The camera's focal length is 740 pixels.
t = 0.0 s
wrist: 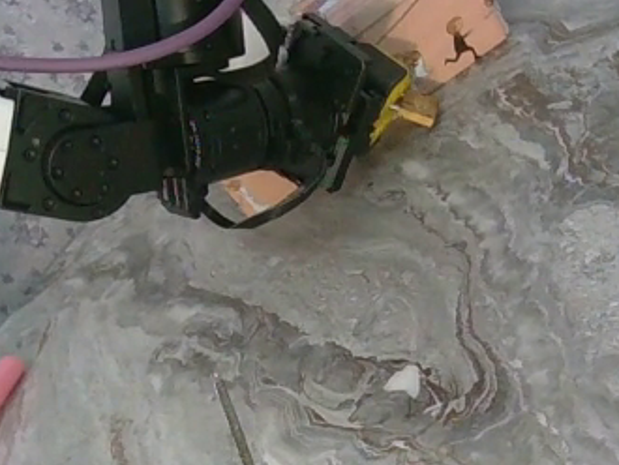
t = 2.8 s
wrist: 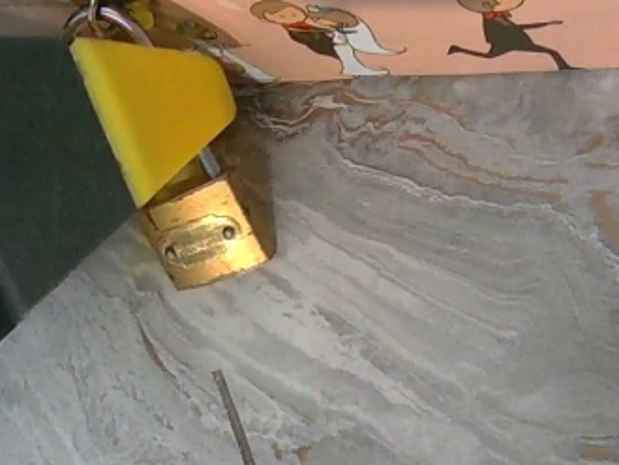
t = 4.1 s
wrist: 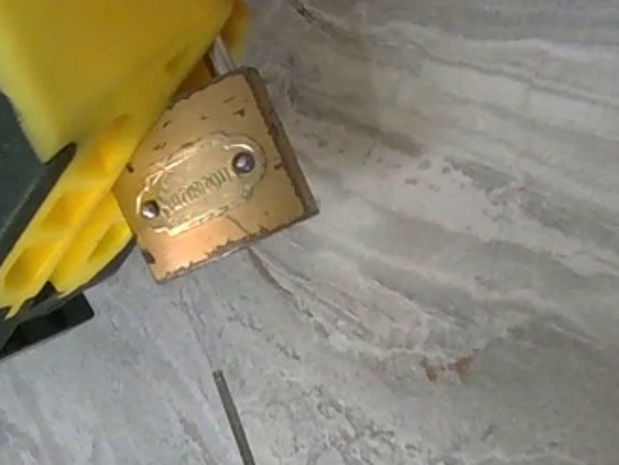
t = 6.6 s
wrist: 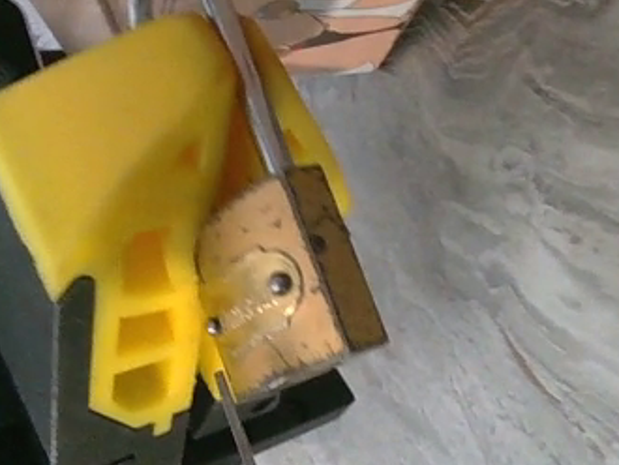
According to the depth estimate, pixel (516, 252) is 158 mm from the camera.
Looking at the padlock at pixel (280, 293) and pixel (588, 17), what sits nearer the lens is the padlock at pixel (280, 293).
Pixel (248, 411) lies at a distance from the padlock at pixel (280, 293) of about 68 mm.
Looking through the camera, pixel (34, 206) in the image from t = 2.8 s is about 131 mm away.
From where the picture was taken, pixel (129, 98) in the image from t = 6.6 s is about 86 mm away.
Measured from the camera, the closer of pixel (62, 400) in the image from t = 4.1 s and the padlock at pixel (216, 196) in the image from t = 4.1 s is the padlock at pixel (216, 196) in the image from t = 4.1 s.
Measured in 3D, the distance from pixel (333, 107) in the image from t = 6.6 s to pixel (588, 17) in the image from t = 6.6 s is 156 mm.
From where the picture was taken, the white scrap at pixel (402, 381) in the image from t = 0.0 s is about 359 mm away.
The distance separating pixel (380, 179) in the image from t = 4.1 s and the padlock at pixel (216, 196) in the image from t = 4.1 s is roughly 57 mm.
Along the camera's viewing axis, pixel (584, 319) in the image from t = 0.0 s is 324 mm out.
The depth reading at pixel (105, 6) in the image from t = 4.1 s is 86 mm.
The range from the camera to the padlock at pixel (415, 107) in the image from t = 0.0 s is 513 mm.
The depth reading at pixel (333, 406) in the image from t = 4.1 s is 151 mm.
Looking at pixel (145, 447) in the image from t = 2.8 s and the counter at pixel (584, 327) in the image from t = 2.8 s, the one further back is pixel (145, 447) in the image from t = 2.8 s.
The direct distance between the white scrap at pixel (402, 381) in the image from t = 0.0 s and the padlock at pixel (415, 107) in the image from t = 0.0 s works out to 222 mm.
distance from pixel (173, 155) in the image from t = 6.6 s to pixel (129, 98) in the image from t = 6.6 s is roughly 8 mm
